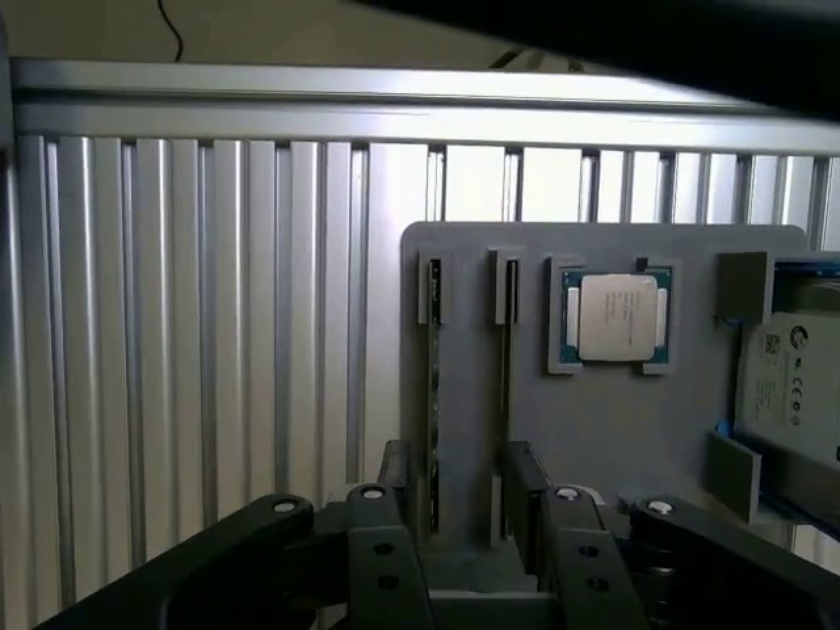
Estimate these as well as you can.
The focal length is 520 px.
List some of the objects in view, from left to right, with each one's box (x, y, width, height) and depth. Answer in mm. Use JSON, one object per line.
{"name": "gray plastic tray", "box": [400, 223, 407, 322], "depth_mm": 271}
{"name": "computer processor chip", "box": [578, 274, 84, 87], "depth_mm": 252}

